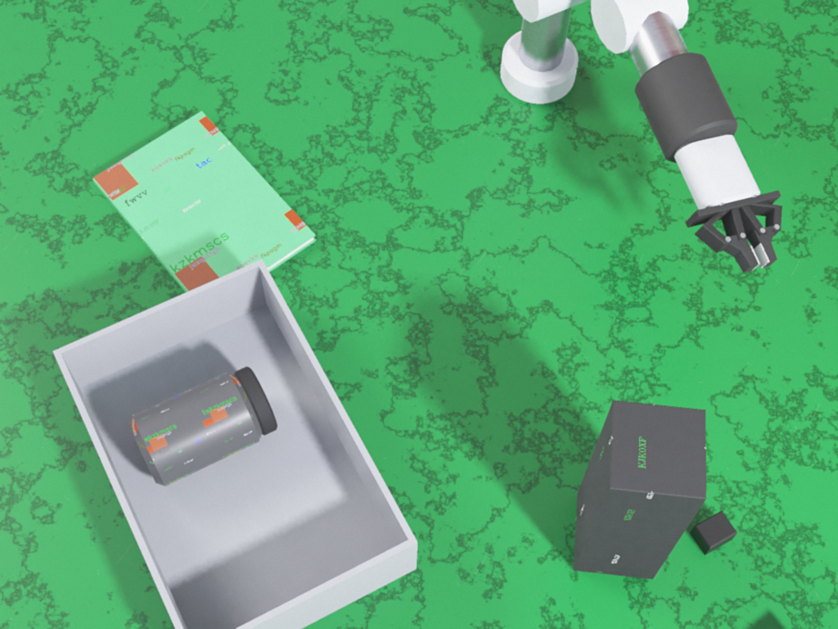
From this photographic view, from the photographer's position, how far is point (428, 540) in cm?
107.5

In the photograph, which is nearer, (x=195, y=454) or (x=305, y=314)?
(x=195, y=454)

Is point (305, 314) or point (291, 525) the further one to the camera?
point (305, 314)

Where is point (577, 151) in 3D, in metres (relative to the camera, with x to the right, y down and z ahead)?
(0.164, -0.169, 1.272)

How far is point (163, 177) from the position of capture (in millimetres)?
1236

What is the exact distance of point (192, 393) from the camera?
1.065 m

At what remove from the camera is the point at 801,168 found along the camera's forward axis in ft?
4.153

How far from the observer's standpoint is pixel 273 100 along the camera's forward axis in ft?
4.251

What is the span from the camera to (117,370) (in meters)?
1.142

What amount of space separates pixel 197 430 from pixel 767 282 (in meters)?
0.566

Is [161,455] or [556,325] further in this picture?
[556,325]

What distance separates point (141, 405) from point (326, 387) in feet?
0.616

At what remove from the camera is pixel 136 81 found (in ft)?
4.280

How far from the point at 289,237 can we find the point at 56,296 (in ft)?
0.754

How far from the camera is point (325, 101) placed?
1.296 m

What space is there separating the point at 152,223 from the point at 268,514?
1.060 feet

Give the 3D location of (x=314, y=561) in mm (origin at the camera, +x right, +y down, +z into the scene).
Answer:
(-90, 213, 1061)
